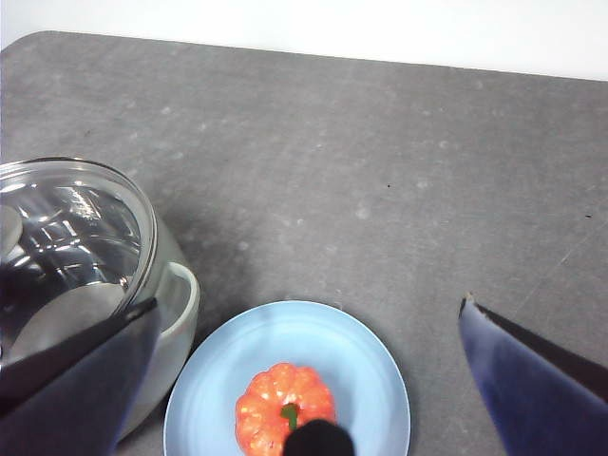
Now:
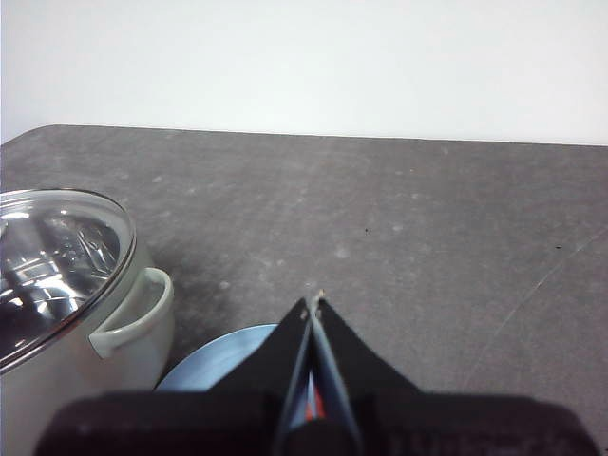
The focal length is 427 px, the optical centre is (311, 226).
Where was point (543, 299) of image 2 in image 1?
[566, 277]
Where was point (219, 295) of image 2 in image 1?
[240, 258]
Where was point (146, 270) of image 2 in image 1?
[170, 264]
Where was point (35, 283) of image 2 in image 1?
[53, 248]
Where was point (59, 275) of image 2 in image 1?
[77, 240]
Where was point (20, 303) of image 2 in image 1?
[41, 270]
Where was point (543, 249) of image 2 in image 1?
[573, 218]
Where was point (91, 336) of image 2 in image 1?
hidden
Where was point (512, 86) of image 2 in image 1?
[564, 13]
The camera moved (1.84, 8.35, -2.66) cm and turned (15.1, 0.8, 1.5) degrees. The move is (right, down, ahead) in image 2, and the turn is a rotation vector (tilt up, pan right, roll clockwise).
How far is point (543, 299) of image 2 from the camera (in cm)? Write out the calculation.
In image 1: (566, 277)
Lens distortion: small
Corrected for the turn = (566, 277) rotated by (-15.1, -0.8, -1.5) degrees = (578, 389)
Shift in y = 389 − 299 = 90 px
Pixels from centre = 389 − 226 = 163 px
Depth = (focal length × move down − pixels from centre × move ahead) ÷ shift = (427 × 8.35 − 163 × (-2.66)) ÷ 90 = (3565.45 − (-433.58)) ÷ 90 = 3999.03 ÷ 90 = 44.4 cm
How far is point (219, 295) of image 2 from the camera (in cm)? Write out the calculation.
In image 1: (240, 258)
Lens distortion: small
Corrected for the turn = (240, 258) rotated by (-15.1, -0.8, -1.5) degrees = (232, 379)
Shift in y = 379 − 295 = 84 px
Pixels from centre = 379 − 226 = 153 px
Depth = (focal length × move down − pixels from centre × move ahead) ÷ shift = (427 × 8.35 − 153 × (-2.66)) ÷ 84 = (3565.45 − (-406.98)) ÷ 84 = 3972.43 ÷ 84 = 47.3 cm
